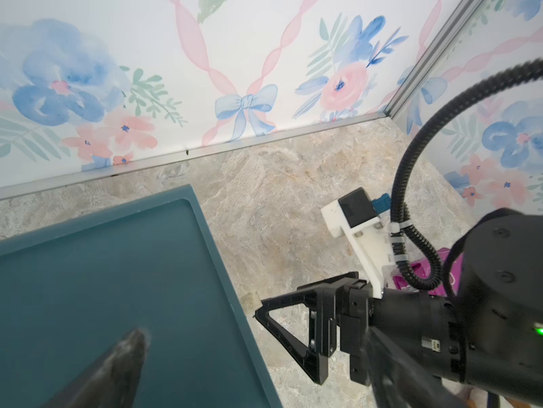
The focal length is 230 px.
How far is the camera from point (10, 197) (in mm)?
333

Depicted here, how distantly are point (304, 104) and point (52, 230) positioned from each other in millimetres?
530

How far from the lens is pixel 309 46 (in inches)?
17.52

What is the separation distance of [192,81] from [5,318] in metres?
0.373

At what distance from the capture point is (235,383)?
121 mm

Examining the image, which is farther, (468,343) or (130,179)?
(130,179)

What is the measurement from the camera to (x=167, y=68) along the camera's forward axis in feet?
1.145

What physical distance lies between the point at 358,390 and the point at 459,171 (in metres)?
0.584

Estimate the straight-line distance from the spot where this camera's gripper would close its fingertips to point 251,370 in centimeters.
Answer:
4.8

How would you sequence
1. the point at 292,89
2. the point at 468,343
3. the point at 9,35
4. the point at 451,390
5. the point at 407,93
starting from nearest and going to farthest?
the point at 468,343 → the point at 9,35 → the point at 451,390 → the point at 292,89 → the point at 407,93

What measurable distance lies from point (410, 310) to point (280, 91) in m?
0.441

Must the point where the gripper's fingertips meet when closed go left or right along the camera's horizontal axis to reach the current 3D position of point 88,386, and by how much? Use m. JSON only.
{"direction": "left", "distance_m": 0.045}

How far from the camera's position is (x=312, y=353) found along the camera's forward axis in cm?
17.3

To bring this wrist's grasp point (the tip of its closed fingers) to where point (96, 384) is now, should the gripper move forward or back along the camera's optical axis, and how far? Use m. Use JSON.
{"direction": "back", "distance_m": 0.032}

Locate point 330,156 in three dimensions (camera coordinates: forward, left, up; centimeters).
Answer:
(55.3, -13.7, 10.5)

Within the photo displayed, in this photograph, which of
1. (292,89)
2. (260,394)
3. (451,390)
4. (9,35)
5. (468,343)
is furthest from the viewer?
(292,89)

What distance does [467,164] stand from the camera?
0.619 metres

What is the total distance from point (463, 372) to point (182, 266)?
199mm

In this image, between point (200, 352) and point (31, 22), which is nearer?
point (200, 352)

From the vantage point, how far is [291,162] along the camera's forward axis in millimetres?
513

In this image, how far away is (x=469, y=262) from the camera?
5.19 inches

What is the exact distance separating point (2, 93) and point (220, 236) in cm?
33.9

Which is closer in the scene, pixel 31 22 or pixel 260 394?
pixel 260 394

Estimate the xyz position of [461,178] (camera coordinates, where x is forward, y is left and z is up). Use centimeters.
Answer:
(63.7, -49.6, 6.1)

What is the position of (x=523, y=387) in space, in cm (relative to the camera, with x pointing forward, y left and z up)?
(14.5, -15.0, -10.2)

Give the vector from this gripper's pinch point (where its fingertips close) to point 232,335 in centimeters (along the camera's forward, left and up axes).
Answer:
(3.7, 1.7, -2.0)

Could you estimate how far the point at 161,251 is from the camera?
0.143 meters
